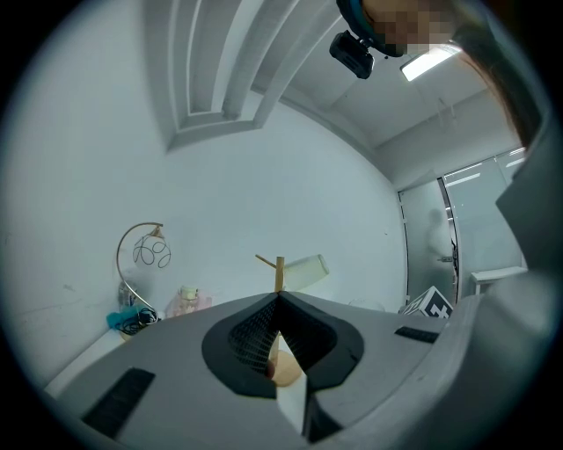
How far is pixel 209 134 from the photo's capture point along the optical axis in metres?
0.681

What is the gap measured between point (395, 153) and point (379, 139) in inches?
18.32

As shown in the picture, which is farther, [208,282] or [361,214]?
[361,214]

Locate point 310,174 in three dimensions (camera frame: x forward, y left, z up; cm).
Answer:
(100.4, -22.4, 39.6)

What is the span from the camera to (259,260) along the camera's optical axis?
69.7 cm

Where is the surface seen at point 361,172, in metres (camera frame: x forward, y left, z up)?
(1.470, -1.000, 0.652)

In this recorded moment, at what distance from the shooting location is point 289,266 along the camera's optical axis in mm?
321

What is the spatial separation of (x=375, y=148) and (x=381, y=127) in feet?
1.782

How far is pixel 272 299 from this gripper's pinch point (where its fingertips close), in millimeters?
22

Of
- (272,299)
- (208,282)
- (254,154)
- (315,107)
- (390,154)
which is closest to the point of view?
(272,299)

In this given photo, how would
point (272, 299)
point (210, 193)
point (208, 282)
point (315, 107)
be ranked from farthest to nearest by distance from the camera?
point (315, 107), point (210, 193), point (208, 282), point (272, 299)

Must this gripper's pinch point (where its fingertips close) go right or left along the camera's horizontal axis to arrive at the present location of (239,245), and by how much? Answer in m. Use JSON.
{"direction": "left", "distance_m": 0.224}

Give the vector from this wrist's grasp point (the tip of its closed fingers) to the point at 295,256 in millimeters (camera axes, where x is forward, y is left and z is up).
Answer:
(694, -75, -144)

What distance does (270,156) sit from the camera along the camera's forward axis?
86.0cm

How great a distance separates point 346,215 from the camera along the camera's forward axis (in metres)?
1.123

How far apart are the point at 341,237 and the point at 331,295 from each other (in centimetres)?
46.7

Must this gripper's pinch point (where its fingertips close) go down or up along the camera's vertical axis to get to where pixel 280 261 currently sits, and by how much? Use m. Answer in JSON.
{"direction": "down", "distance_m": 0.044}

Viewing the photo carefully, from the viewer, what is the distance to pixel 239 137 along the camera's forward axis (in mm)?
775

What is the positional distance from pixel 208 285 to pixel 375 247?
62.63 inches

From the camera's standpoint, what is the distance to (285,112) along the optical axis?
3.423 feet

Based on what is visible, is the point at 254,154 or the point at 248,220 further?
the point at 254,154

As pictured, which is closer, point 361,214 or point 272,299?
point 272,299

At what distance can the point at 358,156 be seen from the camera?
1553 millimetres

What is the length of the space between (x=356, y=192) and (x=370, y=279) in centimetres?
92.7

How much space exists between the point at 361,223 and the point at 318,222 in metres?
0.622

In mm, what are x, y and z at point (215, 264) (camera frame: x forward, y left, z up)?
(590, 318, -198)

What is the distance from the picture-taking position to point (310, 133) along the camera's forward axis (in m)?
1.139
